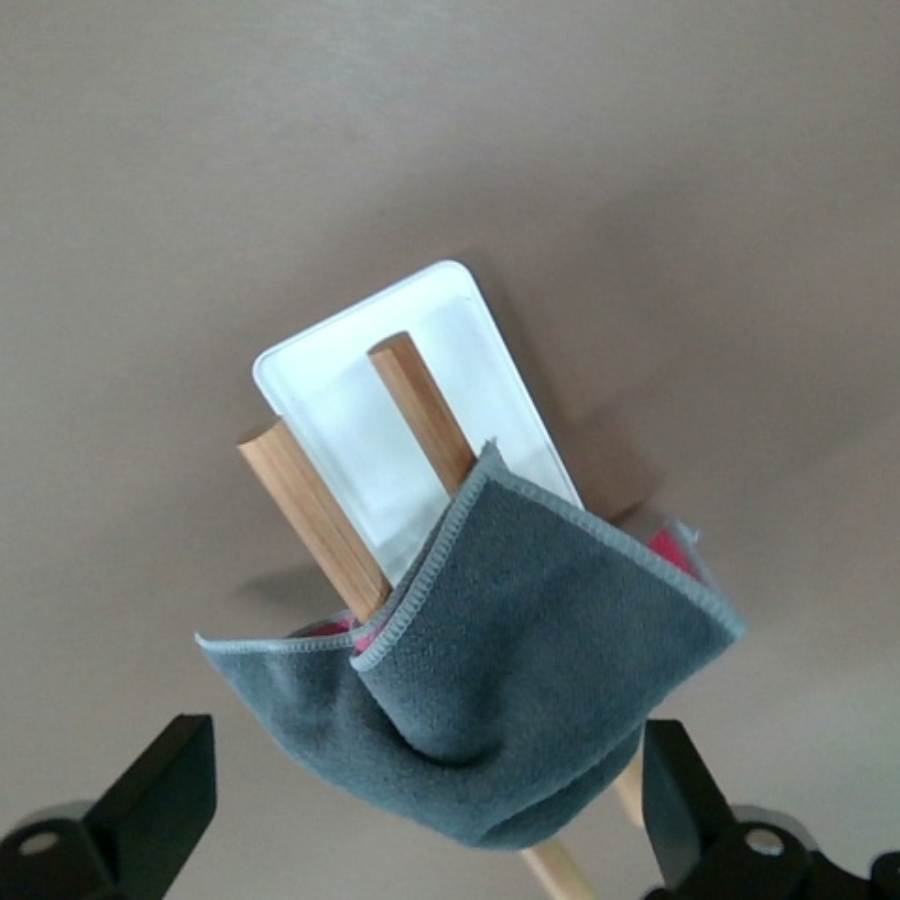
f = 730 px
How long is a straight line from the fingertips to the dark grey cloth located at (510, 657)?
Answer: 8.8 cm
